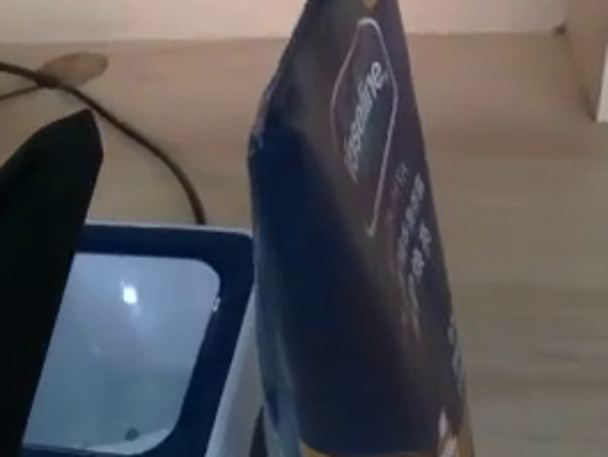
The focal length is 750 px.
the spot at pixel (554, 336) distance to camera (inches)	11.7
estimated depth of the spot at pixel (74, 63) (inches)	20.3
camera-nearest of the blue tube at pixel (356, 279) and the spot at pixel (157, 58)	blue tube at pixel (356, 279)
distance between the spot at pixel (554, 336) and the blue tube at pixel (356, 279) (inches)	8.1
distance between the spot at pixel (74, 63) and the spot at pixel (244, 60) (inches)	4.7
